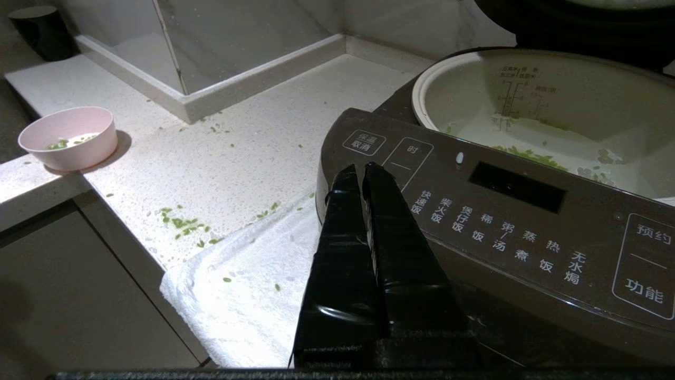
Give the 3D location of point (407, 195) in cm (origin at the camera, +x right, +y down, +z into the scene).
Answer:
(3.5, 0.2, 16.8)

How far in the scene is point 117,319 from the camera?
69.1 centimetres

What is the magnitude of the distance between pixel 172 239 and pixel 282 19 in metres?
0.465

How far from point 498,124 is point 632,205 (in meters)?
0.267

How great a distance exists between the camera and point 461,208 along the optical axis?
0.158m

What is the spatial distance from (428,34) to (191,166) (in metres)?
0.503

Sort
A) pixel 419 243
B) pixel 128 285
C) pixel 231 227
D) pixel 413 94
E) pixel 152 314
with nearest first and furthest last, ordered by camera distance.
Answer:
pixel 419 243
pixel 413 94
pixel 231 227
pixel 128 285
pixel 152 314

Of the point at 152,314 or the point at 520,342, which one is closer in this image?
the point at 520,342

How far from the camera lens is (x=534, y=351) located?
5.33 inches

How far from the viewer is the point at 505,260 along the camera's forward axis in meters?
0.136

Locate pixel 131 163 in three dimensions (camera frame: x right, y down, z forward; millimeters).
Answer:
(-308, -41, 502)

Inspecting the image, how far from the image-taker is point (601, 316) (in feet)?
0.389

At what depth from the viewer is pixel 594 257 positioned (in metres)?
0.133

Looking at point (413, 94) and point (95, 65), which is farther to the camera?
point (95, 65)

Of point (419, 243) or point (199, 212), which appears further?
point (199, 212)

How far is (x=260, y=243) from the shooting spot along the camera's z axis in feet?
1.252

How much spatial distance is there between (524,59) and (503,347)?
1.046ft

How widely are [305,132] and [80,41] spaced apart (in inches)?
24.57

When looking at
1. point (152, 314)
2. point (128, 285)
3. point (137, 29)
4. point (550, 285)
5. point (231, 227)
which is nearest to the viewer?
point (550, 285)

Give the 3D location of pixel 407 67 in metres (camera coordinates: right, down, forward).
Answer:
(0.148, -0.259, 0.705)

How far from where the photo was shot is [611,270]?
0.129 meters

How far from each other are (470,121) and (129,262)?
645 millimetres

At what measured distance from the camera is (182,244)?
391mm
